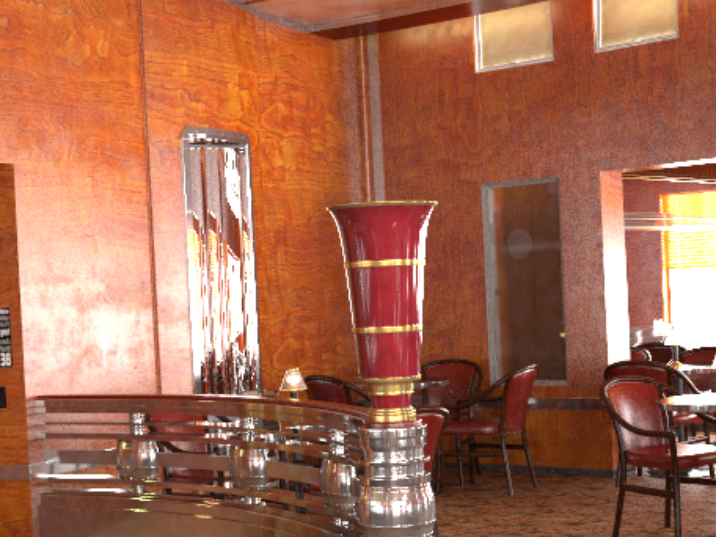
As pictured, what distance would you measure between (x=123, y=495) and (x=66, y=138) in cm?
194

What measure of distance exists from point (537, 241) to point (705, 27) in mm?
1893

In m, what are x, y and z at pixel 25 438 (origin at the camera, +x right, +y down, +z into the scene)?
(-1.68, 0.86, 7.10)

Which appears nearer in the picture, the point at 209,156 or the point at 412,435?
the point at 412,435

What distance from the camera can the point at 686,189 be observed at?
34.1ft

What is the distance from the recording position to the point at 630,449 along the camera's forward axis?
703cm

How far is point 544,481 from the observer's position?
9230 mm

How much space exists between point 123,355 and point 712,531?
3334 millimetres

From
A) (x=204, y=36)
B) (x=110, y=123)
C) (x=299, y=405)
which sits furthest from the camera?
(x=204, y=36)

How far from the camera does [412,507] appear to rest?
15.5 ft

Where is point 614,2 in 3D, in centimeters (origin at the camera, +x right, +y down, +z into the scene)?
(170, -176, 922)

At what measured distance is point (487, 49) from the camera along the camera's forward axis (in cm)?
992

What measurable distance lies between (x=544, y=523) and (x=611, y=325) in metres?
2.10

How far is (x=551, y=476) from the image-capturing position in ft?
31.0

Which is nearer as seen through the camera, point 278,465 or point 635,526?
point 278,465

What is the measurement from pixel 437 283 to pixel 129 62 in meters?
3.13

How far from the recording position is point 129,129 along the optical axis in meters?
7.98

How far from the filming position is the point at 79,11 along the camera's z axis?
7.65m

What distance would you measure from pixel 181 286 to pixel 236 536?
7.51 feet

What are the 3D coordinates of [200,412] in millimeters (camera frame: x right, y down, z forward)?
(-738, 674, 6545)

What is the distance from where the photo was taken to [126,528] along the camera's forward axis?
22.4 ft

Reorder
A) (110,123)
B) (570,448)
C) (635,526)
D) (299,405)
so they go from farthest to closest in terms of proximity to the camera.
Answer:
1. (570,448)
2. (110,123)
3. (635,526)
4. (299,405)

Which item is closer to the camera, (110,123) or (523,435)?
(110,123)
